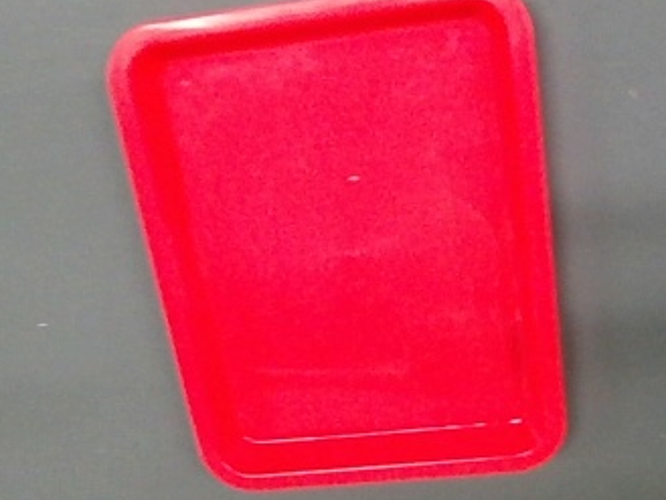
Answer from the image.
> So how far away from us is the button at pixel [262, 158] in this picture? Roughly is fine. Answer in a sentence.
The camera can't see the button from here.
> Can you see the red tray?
yes
